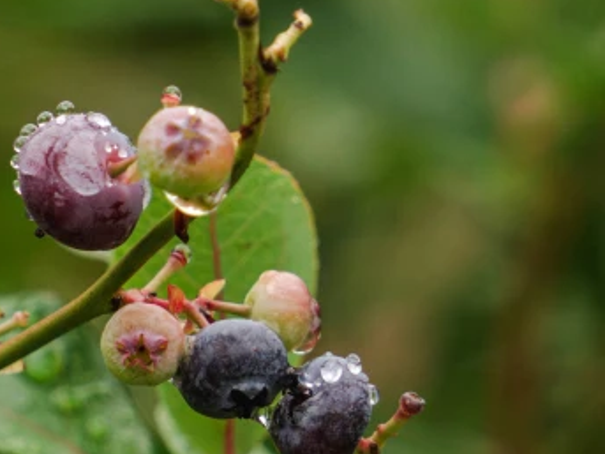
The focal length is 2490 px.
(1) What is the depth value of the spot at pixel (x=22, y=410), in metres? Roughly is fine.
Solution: approx. 0.28 m
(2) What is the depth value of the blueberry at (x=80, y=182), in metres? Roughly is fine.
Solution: approx. 0.23 m
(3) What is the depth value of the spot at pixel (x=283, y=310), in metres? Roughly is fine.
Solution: approx. 0.24 m
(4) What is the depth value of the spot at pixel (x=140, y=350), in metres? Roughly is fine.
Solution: approx. 0.24 m
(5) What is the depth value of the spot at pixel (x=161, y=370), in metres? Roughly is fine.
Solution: approx. 0.24 m
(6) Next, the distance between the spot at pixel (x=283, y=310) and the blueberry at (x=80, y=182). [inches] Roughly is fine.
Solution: approx. 1 in
